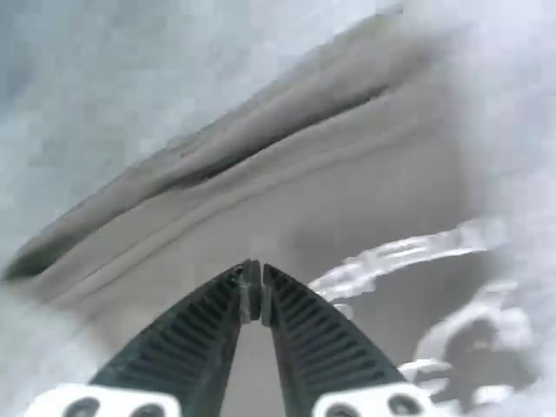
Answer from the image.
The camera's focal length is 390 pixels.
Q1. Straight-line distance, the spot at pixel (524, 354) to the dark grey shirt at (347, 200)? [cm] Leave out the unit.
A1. 12.7

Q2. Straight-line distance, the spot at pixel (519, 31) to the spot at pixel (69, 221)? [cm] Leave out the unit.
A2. 18.5

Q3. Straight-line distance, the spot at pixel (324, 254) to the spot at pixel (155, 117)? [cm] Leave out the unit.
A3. 8.9

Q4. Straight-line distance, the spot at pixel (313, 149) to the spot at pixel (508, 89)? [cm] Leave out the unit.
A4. 7.6

